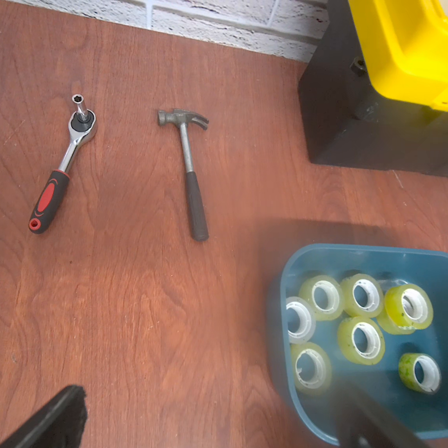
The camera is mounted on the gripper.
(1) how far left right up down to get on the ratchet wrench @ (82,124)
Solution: 0.154 m to the left and 0.062 m up, then it's aligned.
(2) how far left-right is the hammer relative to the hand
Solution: 0.039 m to the left, roughly.
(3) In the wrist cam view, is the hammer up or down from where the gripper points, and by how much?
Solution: 0.069 m up in the wrist view.
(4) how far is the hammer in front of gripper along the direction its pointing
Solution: 0.314 m forward.
